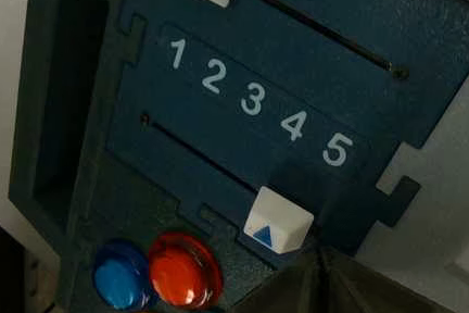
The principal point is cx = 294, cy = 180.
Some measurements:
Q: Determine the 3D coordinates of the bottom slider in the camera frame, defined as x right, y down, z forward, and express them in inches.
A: [-0.2, 0.5, 5.5]
